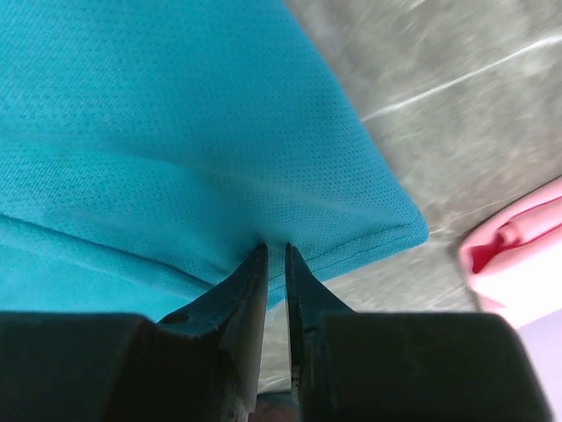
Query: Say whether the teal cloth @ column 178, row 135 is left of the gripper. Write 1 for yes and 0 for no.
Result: 1
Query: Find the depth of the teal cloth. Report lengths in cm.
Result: 9.7 cm
